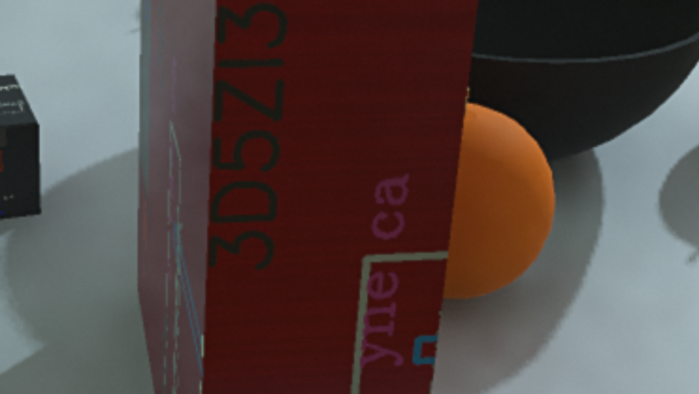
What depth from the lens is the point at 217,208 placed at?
330 millimetres

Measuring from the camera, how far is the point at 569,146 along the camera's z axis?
23.80 inches

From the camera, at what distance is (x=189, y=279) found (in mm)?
371

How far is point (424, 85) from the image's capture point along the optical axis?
32.7 cm

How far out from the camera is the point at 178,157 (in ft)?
1.268

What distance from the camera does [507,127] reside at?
52.2 centimetres

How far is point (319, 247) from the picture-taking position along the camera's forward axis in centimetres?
34.1

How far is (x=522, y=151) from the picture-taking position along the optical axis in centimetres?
51.5

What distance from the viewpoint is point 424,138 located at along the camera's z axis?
1.092 ft
